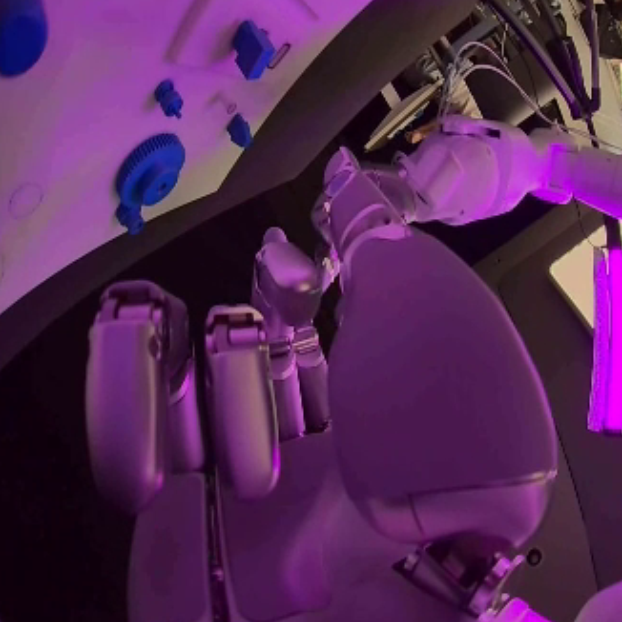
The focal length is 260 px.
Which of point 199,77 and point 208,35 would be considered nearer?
point 208,35

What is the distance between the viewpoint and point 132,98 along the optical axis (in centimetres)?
11.0

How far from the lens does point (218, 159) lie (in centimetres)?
26.8

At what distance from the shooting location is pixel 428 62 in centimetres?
114.3

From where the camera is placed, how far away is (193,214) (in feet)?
1.184

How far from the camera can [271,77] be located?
19.7cm

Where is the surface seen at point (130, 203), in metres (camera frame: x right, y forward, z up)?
(-0.144, 0.169, 0.063)

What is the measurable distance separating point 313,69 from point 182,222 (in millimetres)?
247

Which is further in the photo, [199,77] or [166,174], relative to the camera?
[166,174]

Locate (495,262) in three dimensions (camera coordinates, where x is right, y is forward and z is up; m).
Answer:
(2.104, 2.433, 0.415)

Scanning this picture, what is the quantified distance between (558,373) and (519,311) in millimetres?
680

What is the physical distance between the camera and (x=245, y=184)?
0.433m

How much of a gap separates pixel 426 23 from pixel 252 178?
1.252 ft

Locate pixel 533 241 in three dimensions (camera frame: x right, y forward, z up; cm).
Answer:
(243.3, 209.5, 57.0)

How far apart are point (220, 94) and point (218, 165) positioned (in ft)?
0.374

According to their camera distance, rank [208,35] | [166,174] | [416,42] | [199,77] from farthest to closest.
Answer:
[416,42], [166,174], [199,77], [208,35]

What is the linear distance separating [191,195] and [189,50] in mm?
201

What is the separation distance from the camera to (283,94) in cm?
24.6

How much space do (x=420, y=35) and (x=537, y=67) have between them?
111.3 centimetres

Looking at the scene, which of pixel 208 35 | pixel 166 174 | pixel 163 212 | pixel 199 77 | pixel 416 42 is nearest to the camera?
pixel 208 35

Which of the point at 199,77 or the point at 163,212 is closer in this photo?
the point at 199,77

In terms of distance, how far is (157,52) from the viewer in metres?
0.097

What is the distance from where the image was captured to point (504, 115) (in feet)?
3.008
